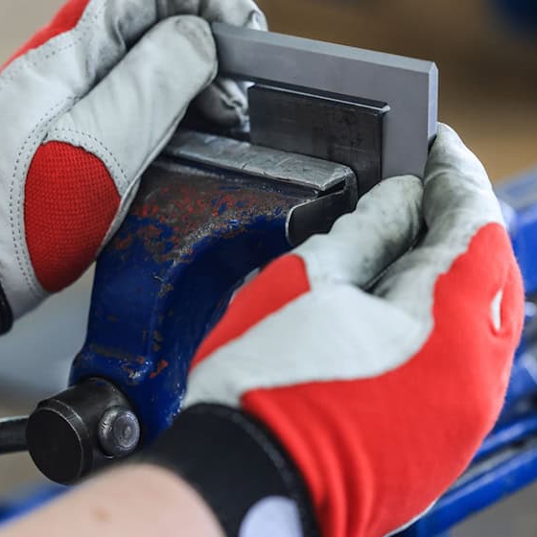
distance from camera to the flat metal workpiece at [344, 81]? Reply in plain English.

In this image, the depth of the flat metal workpiece at [344, 81] is roughly 68.2cm.

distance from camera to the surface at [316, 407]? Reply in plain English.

In this image, the depth of the surface at [316, 407] is roughly 58.9cm.

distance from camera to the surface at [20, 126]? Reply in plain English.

In this image, the depth of the surface at [20, 126] is roughly 73.5cm.

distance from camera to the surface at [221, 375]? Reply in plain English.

In this image, the depth of the surface at [221, 375] is roughly 59.8cm.

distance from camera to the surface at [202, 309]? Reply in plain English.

In this image, the depth of the surface at [202, 309] is roughly 72.5cm.

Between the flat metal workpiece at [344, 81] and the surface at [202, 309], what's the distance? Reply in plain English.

The distance from the flat metal workpiece at [344, 81] to the surface at [202, 309] is 11.8cm.

